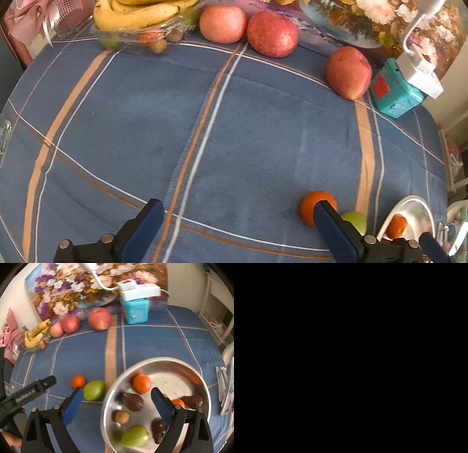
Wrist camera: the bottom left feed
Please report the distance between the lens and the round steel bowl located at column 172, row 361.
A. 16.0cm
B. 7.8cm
A
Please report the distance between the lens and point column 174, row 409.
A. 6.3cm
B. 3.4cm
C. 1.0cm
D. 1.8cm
A
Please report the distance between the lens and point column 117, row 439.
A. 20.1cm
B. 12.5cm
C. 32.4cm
B
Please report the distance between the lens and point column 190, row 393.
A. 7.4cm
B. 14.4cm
B
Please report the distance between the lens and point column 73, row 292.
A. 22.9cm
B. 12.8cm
A
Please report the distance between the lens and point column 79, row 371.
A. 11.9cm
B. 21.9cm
B
